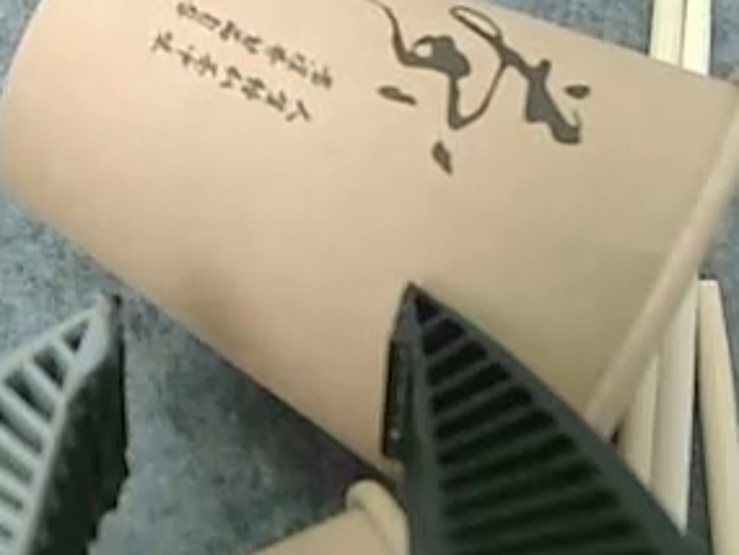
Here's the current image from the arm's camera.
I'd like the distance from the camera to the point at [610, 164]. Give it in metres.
Approximately 0.132 m.
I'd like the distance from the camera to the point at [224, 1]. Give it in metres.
Approximately 0.146 m.
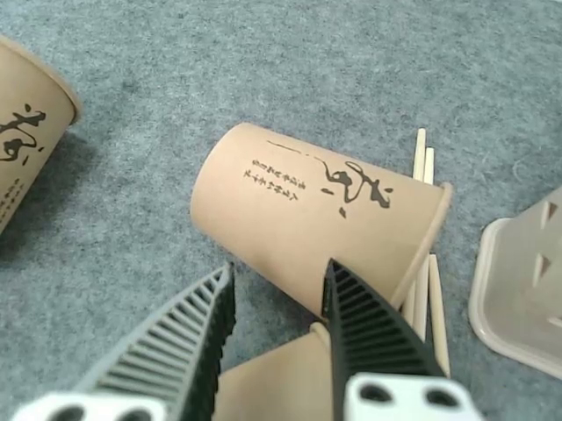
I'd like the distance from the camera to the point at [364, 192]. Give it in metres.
Approximately 0.138 m.
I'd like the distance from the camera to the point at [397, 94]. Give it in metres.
Approximately 0.244 m.
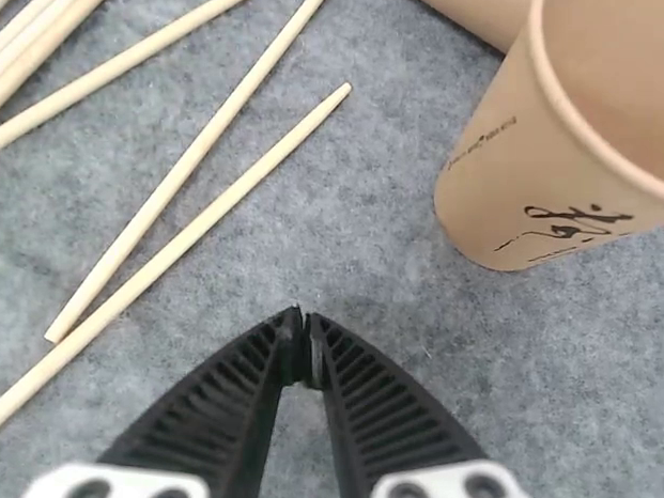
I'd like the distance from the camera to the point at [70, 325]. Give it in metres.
Approximately 0.144 m.
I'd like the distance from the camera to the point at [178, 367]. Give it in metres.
Approximately 0.149 m.
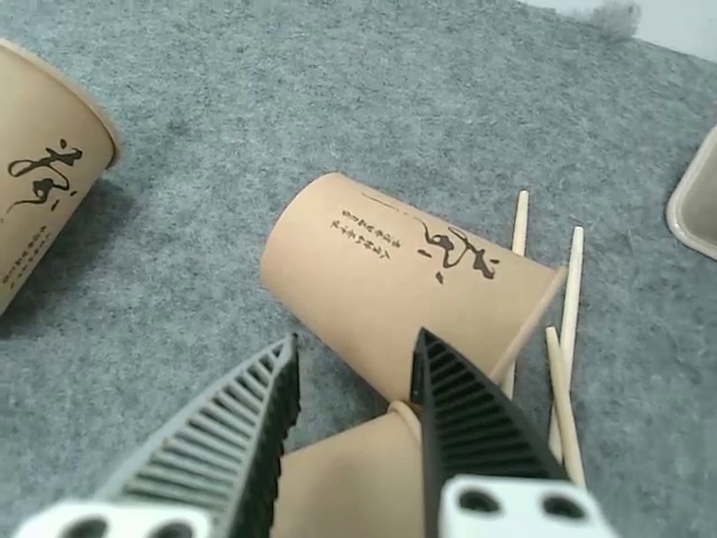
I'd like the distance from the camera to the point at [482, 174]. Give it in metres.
Approximately 0.259 m.
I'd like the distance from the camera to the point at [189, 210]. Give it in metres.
Approximately 0.234 m.
